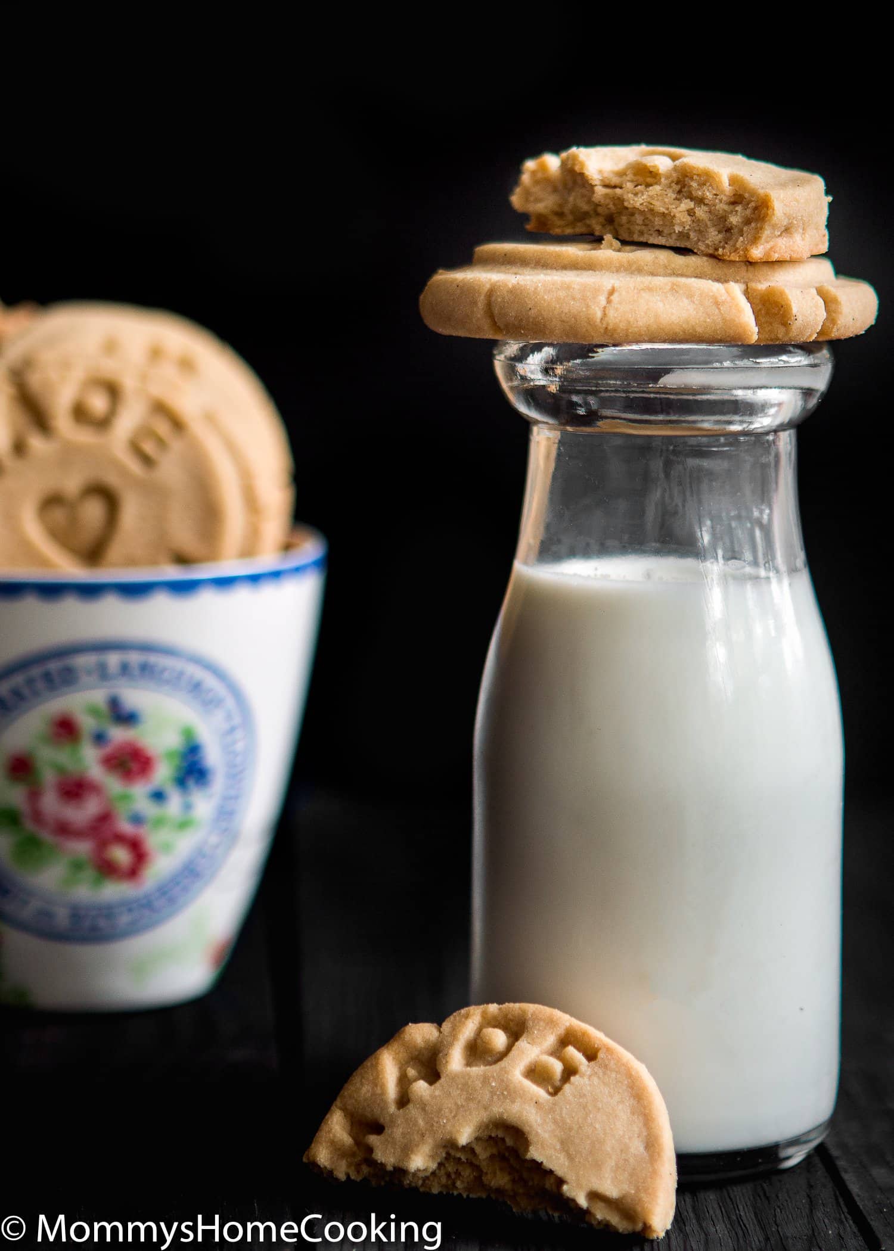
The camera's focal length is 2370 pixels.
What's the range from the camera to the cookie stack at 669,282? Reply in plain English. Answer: The cookie stack at 669,282 is at a depth of 0.377 m.
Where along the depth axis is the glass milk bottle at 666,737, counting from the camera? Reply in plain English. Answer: The glass milk bottle at 666,737 is at a depth of 0.401 m.
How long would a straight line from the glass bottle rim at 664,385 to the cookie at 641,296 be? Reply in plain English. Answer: The cookie at 641,296 lies at a distance from the glass bottle rim at 664,385 of about 0.025 m.
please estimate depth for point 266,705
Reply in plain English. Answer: Point 266,705 has a depth from the camera of 0.507 m.
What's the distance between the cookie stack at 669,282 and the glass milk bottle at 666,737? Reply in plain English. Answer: The straight-line distance between the cookie stack at 669,282 and the glass milk bottle at 666,737 is 0.077 m.
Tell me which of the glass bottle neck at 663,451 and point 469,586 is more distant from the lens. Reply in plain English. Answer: Between the glass bottle neck at 663,451 and point 469,586, the object deeper in the scene is point 469,586.
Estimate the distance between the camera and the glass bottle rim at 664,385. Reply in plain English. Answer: The distance from the camera to the glass bottle rim at 664,385 is 0.396 m.
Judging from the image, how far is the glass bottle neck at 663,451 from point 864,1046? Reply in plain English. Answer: The vector from the glass bottle neck at 663,451 to point 864,1046 has a length of 0.137 m.
